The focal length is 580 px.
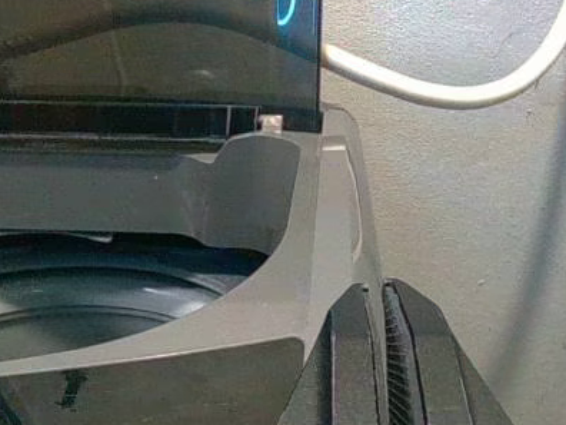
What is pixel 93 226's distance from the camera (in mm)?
472

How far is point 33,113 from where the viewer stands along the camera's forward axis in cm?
46.2

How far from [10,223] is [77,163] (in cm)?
8.6

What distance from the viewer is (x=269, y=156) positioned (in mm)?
407

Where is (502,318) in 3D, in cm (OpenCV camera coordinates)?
(26.3, 12.7, 67.0)

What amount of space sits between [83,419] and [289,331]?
0.056 m

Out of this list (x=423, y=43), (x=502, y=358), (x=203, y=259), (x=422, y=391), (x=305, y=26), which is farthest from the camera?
(x=502, y=358)

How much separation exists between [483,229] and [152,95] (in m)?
0.392

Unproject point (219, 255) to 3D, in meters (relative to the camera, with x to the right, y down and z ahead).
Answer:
(-0.051, 0.035, 0.477)

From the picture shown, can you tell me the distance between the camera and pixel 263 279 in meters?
0.187

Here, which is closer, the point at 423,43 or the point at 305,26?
the point at 305,26

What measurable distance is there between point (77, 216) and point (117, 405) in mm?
352

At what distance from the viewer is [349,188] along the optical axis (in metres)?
0.268

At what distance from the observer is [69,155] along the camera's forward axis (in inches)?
17.82

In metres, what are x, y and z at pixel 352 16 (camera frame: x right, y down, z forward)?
(0.071, -0.199, 0.586)

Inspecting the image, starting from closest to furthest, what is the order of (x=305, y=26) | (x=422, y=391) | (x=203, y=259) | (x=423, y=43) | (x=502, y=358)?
(x=422, y=391) → (x=305, y=26) → (x=203, y=259) → (x=423, y=43) → (x=502, y=358)

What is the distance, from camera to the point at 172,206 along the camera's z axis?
45.1 centimetres

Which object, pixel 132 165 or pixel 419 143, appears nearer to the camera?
pixel 132 165

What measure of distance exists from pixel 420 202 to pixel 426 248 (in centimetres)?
5.6

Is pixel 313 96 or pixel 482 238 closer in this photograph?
pixel 313 96

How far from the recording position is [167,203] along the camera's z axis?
45.1 cm

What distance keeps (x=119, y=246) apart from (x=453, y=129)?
0.360 metres

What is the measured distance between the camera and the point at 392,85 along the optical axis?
447 millimetres
